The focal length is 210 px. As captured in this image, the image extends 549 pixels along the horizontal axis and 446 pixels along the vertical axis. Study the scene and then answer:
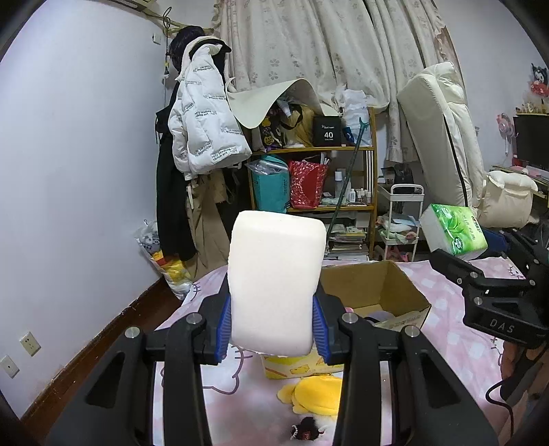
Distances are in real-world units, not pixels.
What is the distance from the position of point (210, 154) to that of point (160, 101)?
0.799 meters

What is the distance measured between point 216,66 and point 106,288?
1.349 metres

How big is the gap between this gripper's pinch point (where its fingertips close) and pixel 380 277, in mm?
315

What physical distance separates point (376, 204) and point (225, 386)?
1169 millimetres

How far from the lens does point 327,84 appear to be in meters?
1.126

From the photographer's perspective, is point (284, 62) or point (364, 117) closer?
point (364, 117)

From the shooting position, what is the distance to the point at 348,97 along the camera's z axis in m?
0.912

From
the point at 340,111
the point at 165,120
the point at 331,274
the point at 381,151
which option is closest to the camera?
the point at 331,274

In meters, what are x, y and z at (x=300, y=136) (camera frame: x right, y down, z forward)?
(0.155, -0.467, 1.060)

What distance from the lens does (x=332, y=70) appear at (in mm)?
1072

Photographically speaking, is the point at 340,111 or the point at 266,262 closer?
the point at 266,262

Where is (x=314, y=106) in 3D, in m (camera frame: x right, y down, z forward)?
(0.232, -0.629, 1.001)

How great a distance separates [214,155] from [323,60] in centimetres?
101.8

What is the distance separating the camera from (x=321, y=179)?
42.58 inches

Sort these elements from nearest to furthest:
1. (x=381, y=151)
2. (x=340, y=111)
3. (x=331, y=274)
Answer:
(x=331, y=274) → (x=340, y=111) → (x=381, y=151)

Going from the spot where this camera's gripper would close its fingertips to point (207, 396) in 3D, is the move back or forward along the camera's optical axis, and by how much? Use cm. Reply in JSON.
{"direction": "forward", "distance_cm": 9.7}

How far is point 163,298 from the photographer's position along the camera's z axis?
115.8cm

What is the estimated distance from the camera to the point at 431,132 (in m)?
0.714

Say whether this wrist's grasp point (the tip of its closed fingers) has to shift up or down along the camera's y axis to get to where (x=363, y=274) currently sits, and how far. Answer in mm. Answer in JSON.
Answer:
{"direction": "down", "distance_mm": 59}

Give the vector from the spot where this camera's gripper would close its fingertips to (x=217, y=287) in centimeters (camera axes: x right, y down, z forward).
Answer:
(-14.3, 13.5, 40.1)

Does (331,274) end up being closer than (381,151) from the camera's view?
Yes

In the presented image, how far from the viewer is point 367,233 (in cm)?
116.7

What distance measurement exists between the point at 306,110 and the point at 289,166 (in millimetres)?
327

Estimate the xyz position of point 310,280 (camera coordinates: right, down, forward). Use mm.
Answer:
(19, 28, 98)

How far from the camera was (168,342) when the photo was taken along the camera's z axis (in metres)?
0.058

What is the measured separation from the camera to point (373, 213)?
1078 millimetres

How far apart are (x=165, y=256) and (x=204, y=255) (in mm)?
228
